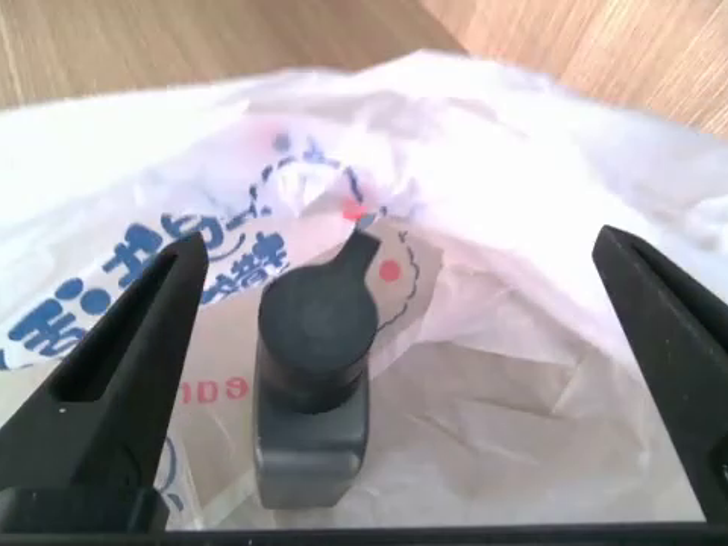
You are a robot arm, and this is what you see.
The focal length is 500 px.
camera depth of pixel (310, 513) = 8.5 inches
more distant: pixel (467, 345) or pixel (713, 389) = Pixel (467, 345)
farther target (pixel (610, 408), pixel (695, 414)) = Pixel (610, 408)
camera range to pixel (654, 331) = 4.0 inches
